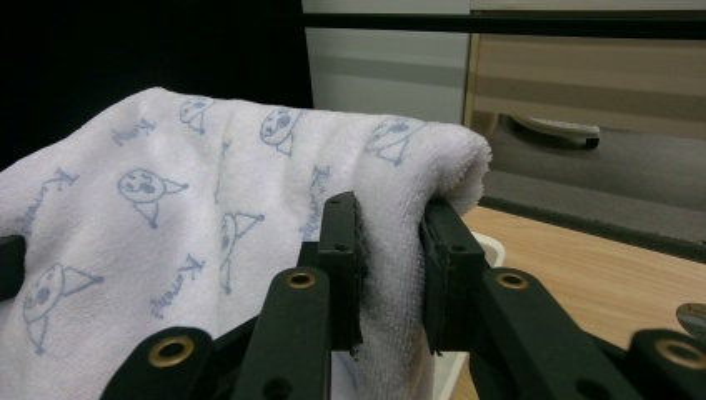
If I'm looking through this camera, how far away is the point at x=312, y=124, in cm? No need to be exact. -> about 13 cm
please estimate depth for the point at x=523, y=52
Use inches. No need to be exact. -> about 47 in
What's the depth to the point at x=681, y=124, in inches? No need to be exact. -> about 42 in
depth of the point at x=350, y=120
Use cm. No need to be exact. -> about 12 cm
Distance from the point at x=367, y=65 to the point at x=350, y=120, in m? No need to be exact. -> about 1.41 m
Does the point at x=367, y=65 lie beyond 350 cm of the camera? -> no
